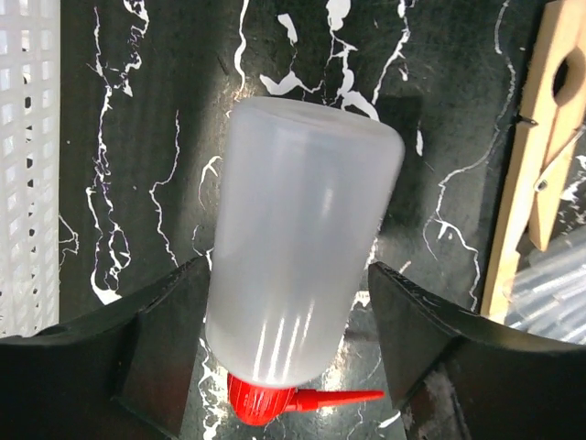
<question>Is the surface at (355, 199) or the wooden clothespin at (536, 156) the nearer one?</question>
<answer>surface at (355, 199)</answer>
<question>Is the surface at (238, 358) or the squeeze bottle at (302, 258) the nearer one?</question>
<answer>squeeze bottle at (302, 258)</answer>
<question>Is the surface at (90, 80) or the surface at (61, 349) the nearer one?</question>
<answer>surface at (61, 349)</answer>
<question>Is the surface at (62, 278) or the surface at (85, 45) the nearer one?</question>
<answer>surface at (85, 45)</answer>
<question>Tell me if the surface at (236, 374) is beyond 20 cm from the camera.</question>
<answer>nope</answer>
